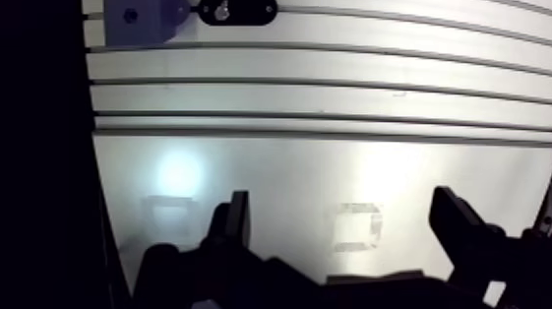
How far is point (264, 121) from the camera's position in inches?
21.31

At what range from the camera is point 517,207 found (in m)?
0.590

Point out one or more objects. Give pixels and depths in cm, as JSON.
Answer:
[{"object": "black holder", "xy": [253, 9], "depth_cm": 46.1}, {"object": "desk", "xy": [352, 93], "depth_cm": 52.1}, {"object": "bolt", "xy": [220, 7], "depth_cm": 42.5}]

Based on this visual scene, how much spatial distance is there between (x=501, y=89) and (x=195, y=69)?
0.466 meters

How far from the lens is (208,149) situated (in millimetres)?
548

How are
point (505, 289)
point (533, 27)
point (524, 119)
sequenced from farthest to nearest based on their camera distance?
1. point (505, 289)
2. point (524, 119)
3. point (533, 27)

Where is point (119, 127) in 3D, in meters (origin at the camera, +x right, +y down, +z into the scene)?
(-0.240, -0.042, 0.544)

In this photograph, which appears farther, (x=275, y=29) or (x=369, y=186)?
(x=369, y=186)

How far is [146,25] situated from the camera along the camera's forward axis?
413 mm

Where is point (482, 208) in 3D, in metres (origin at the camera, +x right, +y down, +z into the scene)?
(0.368, 0.096, 0.596)

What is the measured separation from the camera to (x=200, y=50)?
497mm

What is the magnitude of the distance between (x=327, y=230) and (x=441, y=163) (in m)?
0.214

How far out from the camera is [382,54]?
0.497m

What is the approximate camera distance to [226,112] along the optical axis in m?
0.539

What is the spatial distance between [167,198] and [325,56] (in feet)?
1.069

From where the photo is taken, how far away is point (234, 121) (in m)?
0.541

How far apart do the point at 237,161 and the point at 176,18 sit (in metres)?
0.225

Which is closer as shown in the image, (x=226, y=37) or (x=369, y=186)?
(x=226, y=37)
